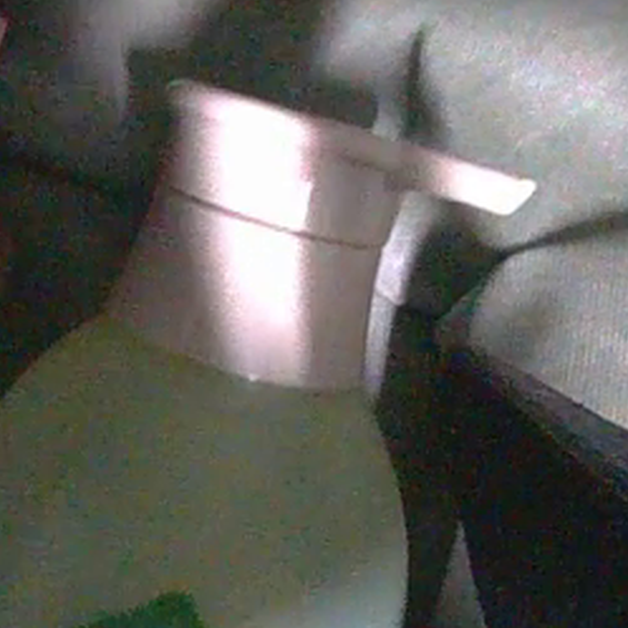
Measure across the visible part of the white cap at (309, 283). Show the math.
Real span ≈ 4.3 cm
Edges: (281, 383), (354, 129)
Span in pixels = √((354 - 281)² + (383 - 129)²) = 264 px
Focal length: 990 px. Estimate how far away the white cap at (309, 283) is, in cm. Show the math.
Depth = focal length × real span / span in pixels = 990 × 4.3 / 264 = 16.1 cm
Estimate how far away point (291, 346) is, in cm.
16.4
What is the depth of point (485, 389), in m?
0.127
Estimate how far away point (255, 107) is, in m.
0.159
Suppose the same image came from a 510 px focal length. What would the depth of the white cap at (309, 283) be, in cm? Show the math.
Depth = focal length × real span / span in pixels = 510 × 4.3 / 264 = 8.3 cm
